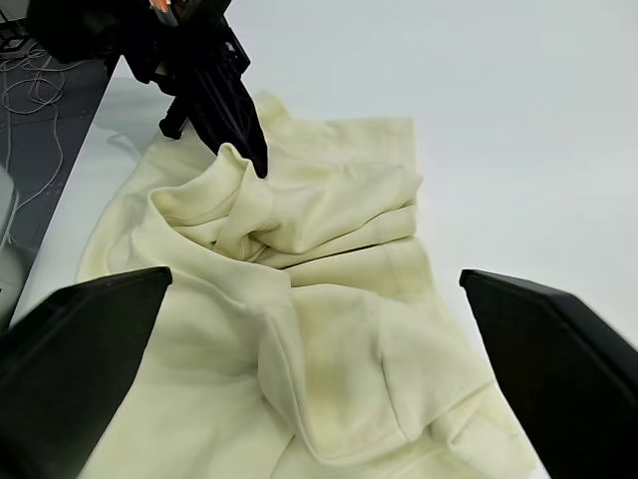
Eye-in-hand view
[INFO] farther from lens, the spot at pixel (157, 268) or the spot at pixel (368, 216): the spot at pixel (368, 216)
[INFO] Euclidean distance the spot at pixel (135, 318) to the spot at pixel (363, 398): 10 cm
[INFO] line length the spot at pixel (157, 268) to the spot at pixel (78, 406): 4 cm
